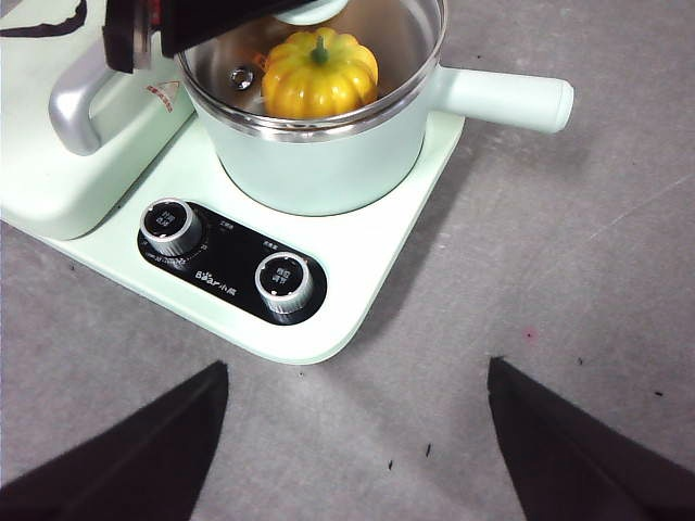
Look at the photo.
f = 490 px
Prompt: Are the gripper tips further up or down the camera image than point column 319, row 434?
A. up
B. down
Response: A. up

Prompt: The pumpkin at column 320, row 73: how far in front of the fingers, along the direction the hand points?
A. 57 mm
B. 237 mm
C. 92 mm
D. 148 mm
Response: B. 237 mm

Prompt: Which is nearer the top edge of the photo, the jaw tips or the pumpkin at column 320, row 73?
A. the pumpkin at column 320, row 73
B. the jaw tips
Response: A. the pumpkin at column 320, row 73

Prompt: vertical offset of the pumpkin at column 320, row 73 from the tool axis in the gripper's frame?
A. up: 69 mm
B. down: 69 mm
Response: A. up: 69 mm

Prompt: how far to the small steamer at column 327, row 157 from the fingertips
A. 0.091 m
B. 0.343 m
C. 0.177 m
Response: C. 0.177 m

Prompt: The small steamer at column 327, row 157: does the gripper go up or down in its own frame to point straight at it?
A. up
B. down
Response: A. up

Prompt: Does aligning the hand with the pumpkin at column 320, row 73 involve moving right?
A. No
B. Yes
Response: A. No

